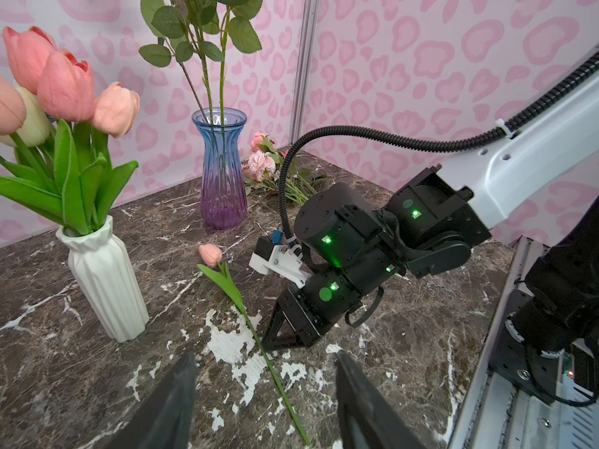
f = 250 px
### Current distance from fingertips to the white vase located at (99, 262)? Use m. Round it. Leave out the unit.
0.26

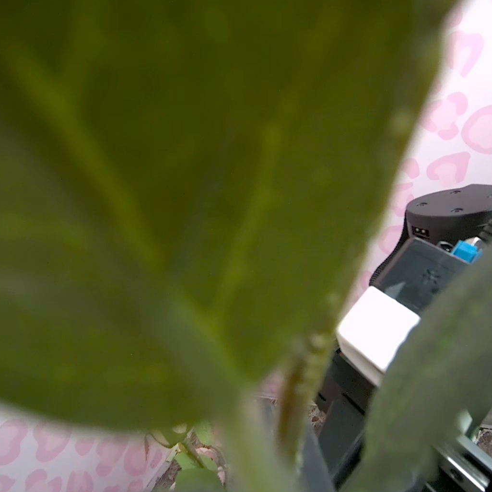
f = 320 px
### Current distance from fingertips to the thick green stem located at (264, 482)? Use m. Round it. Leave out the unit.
0.03

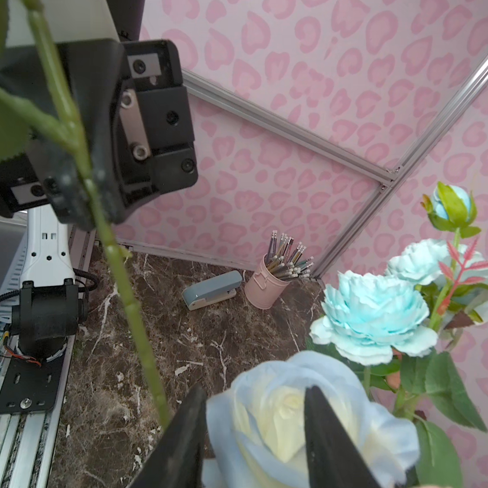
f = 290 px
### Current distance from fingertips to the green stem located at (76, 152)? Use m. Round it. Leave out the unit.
0.09

